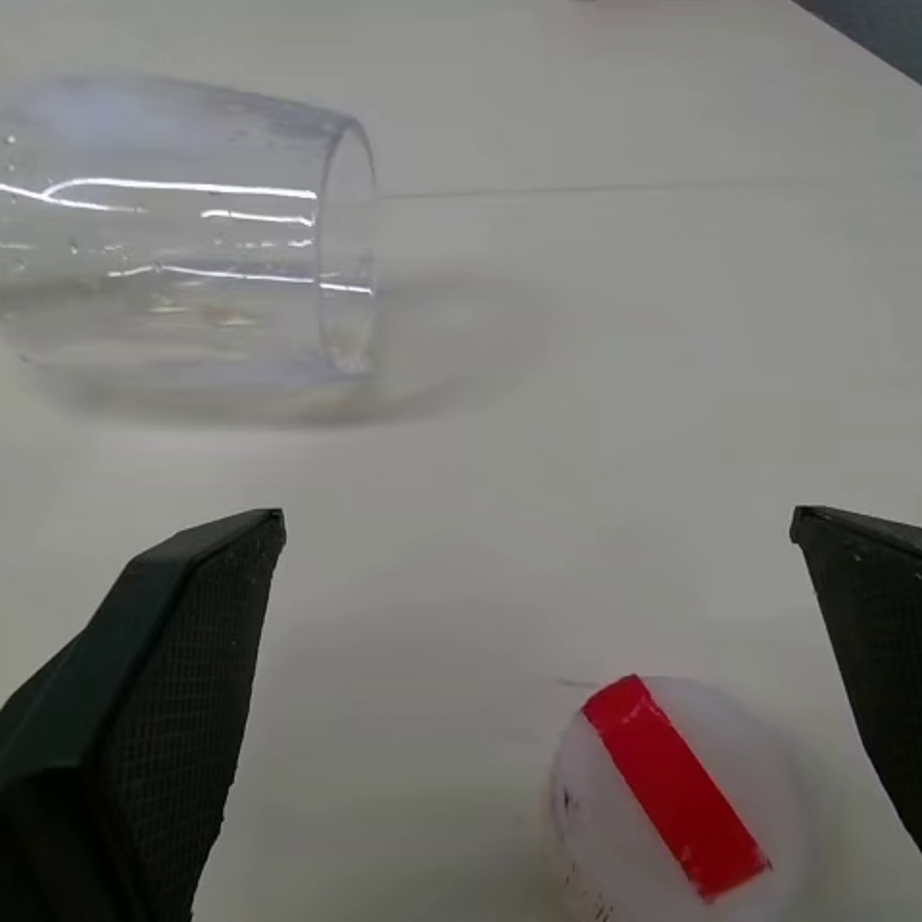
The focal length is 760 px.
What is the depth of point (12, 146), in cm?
16.2
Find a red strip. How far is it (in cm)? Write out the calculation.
Pixel: (696, 821)
Edge pixels: (644, 806), (701, 767)
Span in pixels = √((701 - 644)² + (806 - 767)²) = 69 px
Actual span ≈ 1.0 cm
Depth = focal length · actual span / span in pixels = 760 · 1.0 / 69 = 11.0 cm
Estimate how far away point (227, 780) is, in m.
0.078
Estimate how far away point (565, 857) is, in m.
0.118
